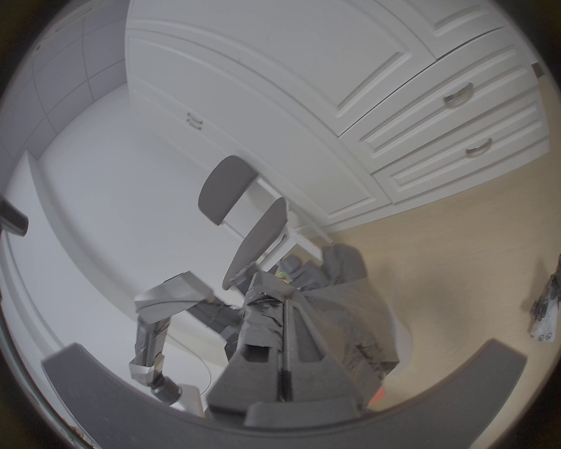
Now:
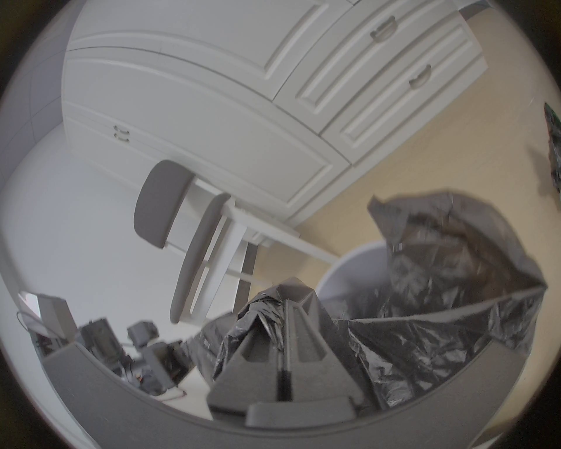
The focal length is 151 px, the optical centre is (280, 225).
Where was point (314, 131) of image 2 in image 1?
[368, 171]
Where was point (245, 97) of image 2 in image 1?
[316, 127]
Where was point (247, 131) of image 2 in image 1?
[311, 154]
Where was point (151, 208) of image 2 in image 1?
[216, 193]
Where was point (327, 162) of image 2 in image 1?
[371, 196]
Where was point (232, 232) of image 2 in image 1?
[284, 243]
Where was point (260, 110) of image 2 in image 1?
[326, 141]
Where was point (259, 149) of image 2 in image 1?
[317, 170]
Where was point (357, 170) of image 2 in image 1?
[396, 208]
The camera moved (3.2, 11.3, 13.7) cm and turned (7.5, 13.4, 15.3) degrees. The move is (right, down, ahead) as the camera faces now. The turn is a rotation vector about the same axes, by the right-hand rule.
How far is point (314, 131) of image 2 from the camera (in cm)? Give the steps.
Same point in image 1: (368, 171)
Lens distortion: too large to triangulate
Estimated depth ≈ 45.0 cm
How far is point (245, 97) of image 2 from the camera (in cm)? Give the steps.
Same point in image 1: (316, 127)
Lens distortion: too large to triangulate
Estimated depth ≈ 37.6 cm
